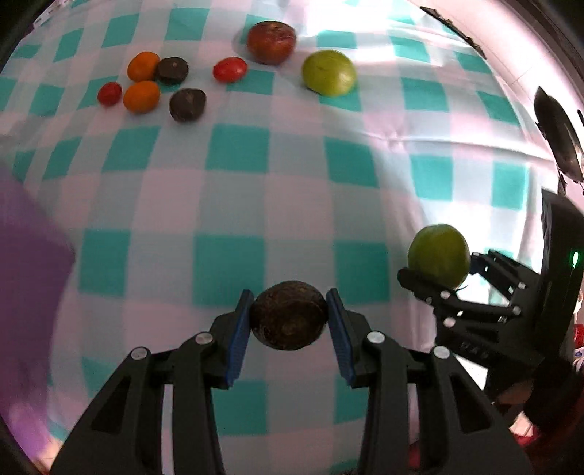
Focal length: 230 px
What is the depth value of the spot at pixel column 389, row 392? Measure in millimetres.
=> 48
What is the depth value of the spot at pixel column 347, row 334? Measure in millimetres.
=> 76
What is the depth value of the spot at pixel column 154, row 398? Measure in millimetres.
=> 47
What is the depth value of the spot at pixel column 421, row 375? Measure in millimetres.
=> 58
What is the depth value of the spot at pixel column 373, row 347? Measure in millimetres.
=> 67
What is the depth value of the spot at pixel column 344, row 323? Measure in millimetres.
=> 82
